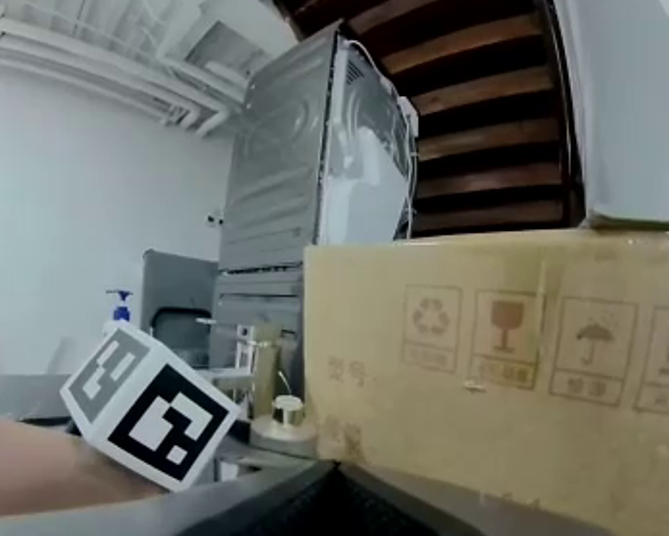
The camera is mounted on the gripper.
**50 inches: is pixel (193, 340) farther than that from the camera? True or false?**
True

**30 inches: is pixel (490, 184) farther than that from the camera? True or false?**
True

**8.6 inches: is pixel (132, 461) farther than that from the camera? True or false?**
False

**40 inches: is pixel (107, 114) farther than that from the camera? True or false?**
True

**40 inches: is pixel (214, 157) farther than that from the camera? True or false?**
True

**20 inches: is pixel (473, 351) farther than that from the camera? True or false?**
False

